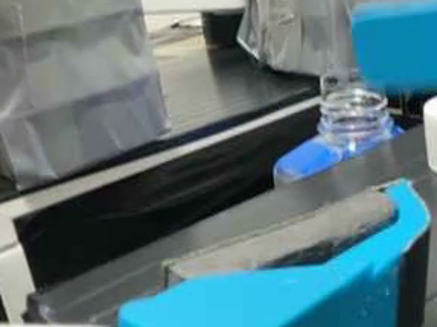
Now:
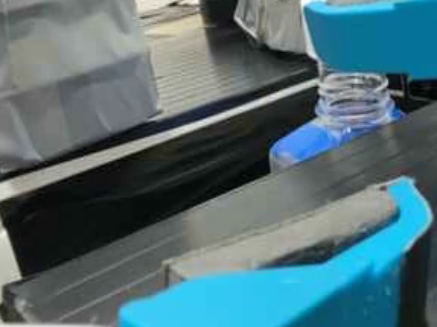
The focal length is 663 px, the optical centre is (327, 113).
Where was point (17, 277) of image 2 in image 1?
[33, 290]
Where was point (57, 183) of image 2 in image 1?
[70, 199]
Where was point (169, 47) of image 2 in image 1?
[174, 68]
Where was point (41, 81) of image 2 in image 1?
[57, 101]
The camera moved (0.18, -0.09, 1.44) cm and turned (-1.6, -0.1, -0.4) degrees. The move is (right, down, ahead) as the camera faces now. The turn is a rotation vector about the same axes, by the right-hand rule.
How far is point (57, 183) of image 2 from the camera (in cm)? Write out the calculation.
In image 1: (70, 199)
Lens distortion: small
Corrected for the turn = (70, 199) rotated by (1.6, 0.1, 0.4) degrees = (72, 178)
Shift in x = 72 − 57 = 15 px
Pixels from centre = 72 − 327 = -255 px
Depth = (focal length × move right − pixels from centre × move ahead) / shift = (663 × 0.18 − (-255) × 1.44) / 15 = (119.34 − (-367.2)) / 15 = 486.54 / 15 = 32.4 cm
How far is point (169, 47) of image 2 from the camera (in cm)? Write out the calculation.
In image 1: (174, 68)
Lens distortion: small
Corrected for the turn = (174, 68) rotated by (1.6, 0.1, 0.4) degrees = (175, 48)
Shift in x = 175 − 169 = 6 px, too small to triangulate
Depth ≈ 57.6 cm
